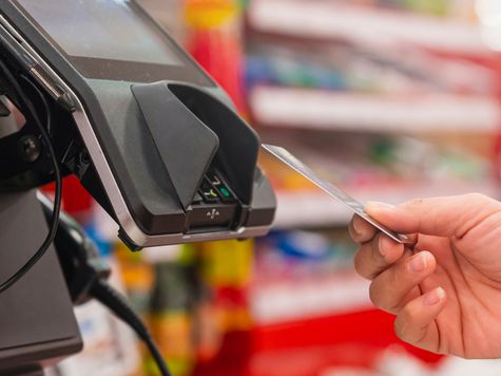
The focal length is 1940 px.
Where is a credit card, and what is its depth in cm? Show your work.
Pixel: (335, 192)
Edge pixels: (267, 145), (411, 246)
Span in pixels = √((411 − 267)² + (246 − 145)²) = 176 px
Real span ≈ 8.0 cm
Distance from the camera = focal length × real span ÷ span in pixels = 1940 × 8.0 ÷ 176 = 88.2 cm
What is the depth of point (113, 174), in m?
0.816
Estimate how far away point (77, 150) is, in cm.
83.8
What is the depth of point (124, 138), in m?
0.829
